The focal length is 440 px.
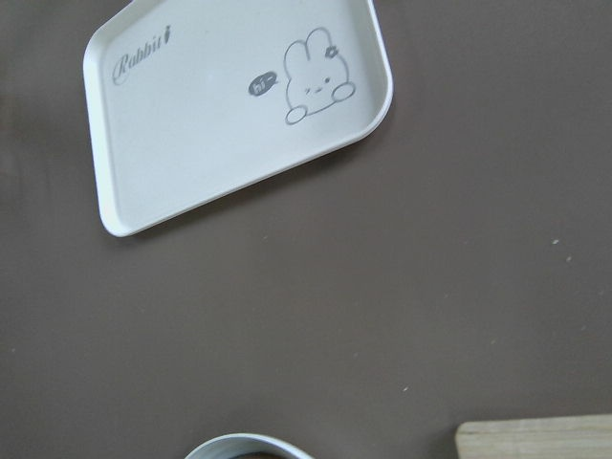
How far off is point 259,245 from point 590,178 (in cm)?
23.0

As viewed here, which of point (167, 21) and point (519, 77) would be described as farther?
point (167, 21)

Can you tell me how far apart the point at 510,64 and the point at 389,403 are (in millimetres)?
228

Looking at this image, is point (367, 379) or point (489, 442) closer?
point (489, 442)

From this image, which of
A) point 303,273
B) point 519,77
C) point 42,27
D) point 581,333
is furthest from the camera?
point 42,27

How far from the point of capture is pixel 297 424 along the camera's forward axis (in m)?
0.33

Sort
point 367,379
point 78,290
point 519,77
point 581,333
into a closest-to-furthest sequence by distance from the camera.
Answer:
point 581,333, point 519,77, point 367,379, point 78,290

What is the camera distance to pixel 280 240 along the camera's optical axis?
34.8cm

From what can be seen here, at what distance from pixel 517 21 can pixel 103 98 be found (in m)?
0.40

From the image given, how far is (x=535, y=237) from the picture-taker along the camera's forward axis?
25.5cm

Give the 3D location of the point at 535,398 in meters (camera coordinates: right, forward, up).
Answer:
(0.130, 0.251, -0.097)

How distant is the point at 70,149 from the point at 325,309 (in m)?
0.37

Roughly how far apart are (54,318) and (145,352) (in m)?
0.16

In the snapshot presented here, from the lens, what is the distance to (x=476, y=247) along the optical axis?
0.892 ft

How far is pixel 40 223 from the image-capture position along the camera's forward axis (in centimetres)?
53.1

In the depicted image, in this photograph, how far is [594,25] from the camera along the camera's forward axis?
0.24 meters

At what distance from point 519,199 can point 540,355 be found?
9.0cm

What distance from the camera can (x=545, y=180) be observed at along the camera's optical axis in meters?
0.25

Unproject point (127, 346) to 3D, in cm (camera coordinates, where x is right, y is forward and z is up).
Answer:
(-17.8, 43.8, -11.8)

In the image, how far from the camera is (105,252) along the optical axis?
18.23 inches

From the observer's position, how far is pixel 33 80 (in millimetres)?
555

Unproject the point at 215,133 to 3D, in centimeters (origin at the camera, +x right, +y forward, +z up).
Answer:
(-8.0, 38.8, 8.3)

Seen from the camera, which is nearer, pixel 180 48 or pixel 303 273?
pixel 303 273
